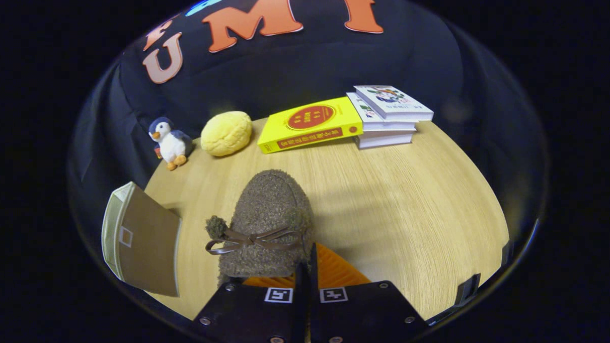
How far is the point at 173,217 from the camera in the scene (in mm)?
300

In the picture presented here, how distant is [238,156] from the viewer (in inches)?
17.36

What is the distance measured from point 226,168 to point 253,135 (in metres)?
0.16

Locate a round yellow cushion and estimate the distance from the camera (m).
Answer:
(226, 133), 0.410 m

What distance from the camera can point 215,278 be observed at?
8.29 inches

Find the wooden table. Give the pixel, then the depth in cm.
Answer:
(408, 206), 24.7 cm

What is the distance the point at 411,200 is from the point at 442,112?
63.8 centimetres

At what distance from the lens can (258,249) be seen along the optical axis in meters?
0.11

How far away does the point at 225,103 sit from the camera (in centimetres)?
60.3

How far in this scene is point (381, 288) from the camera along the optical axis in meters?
0.06

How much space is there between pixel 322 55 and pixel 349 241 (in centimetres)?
64.4

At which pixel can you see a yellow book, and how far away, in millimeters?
[310, 123], 386 millimeters

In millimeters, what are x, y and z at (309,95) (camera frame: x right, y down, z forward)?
(17, -341, 581)

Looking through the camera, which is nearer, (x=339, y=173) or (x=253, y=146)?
(x=339, y=173)

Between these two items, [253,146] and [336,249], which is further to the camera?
[253,146]

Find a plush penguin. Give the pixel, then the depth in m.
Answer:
[169, 141], 0.448 m

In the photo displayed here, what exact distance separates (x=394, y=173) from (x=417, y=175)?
55 mm

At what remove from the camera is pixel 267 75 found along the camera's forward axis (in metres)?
0.51

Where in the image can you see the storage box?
[139,239]

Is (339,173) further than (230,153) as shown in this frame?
No

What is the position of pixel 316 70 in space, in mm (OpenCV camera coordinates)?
(40, -426, 499)

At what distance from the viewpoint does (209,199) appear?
1.161 feet

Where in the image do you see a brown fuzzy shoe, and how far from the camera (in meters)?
(268,217), 0.133 meters
